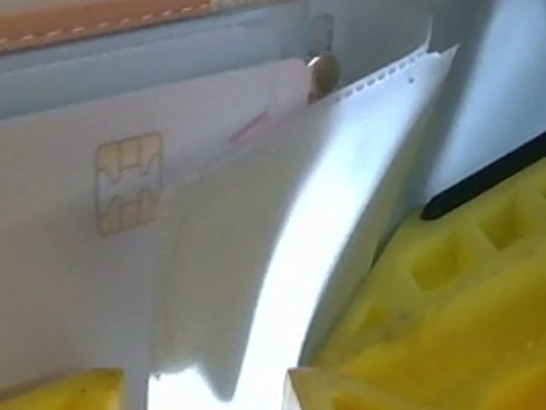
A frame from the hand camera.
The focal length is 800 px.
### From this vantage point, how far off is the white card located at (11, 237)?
About 0.086 metres.

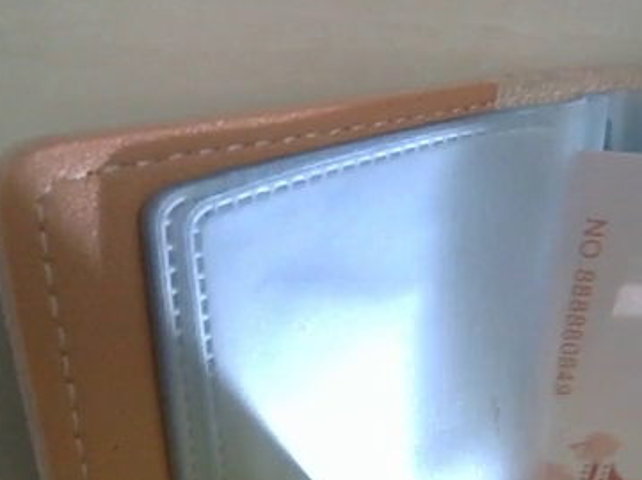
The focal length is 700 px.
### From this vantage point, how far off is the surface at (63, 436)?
About 0.065 metres.

